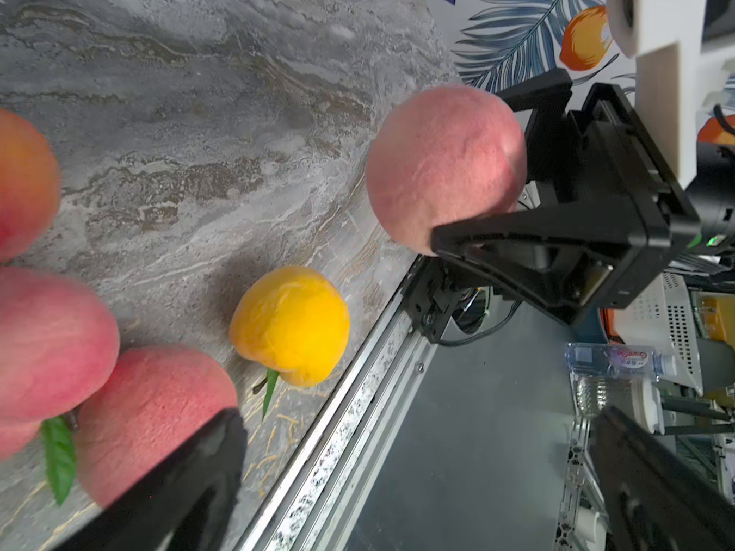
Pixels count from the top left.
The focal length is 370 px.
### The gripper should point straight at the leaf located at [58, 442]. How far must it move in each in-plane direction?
Left 6.5 in and down 2.8 in

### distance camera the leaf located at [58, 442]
6.5 in

